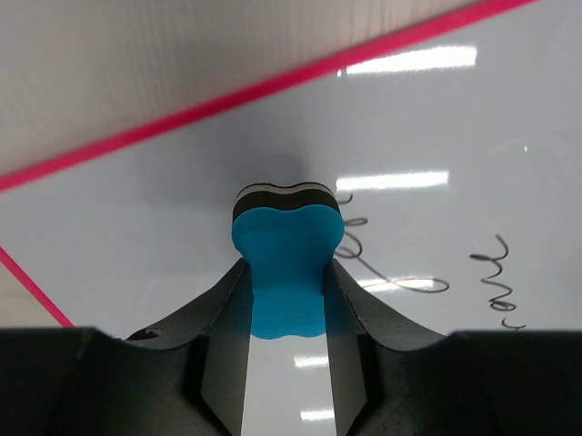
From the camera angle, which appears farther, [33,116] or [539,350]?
[33,116]

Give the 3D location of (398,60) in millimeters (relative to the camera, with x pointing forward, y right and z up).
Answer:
(144, 43, 66)

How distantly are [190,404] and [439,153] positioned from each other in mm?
149

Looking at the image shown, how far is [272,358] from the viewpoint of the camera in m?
0.233

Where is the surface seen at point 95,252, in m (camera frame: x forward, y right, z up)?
(0.190, -0.106, -0.015)

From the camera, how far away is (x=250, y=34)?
138 millimetres

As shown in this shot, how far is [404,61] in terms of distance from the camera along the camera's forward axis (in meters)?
0.144

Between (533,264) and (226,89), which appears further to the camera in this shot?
(533,264)

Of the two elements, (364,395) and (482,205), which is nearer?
(364,395)

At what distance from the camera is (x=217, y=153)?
16.3 centimetres

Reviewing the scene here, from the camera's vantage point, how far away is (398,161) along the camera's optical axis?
0.547ft

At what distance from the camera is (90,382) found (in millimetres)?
36

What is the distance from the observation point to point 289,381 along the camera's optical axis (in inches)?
9.70

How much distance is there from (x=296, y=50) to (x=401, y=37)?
0.042 meters

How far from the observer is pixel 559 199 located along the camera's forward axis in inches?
7.05

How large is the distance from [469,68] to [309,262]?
0.105 metres

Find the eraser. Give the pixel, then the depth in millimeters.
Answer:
(285, 259), 141 millimeters
